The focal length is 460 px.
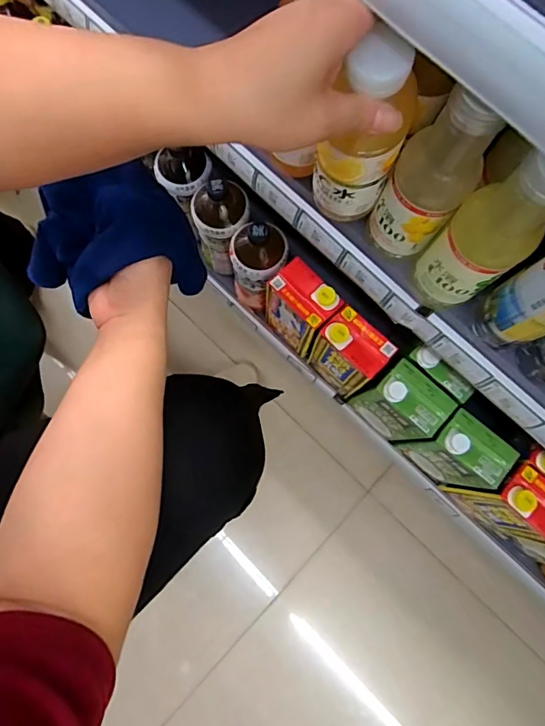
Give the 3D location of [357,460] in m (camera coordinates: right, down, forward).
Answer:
(0.160, 0.183, 0.871)

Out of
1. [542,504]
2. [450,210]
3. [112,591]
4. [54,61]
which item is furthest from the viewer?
[542,504]

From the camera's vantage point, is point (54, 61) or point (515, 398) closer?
point (54, 61)

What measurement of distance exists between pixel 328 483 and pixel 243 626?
0.949ft

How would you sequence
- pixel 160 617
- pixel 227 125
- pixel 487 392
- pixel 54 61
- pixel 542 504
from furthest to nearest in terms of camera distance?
pixel 160 617
pixel 542 504
pixel 487 392
pixel 227 125
pixel 54 61

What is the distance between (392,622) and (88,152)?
3.038 feet

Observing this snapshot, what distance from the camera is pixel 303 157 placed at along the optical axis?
440 mm

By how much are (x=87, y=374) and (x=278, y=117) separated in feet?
0.704

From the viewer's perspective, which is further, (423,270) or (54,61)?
(423,270)

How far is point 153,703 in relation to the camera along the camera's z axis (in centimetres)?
80.4

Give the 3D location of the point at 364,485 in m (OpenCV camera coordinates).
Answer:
(0.172, 0.228, 0.867)

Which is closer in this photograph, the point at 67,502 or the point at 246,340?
the point at 67,502

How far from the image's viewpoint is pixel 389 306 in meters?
0.480

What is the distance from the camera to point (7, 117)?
217 mm

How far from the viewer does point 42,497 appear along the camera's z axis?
289 millimetres

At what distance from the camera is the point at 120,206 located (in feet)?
1.104

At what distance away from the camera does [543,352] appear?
42.2 cm

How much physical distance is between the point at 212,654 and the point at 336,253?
0.733 metres

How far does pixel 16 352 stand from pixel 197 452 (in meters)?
0.239

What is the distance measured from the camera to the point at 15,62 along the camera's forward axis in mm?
207

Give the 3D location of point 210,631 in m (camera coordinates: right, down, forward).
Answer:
(-0.106, 0.464, 0.813)

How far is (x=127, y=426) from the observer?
0.309 meters

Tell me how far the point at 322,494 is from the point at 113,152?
74.7 centimetres
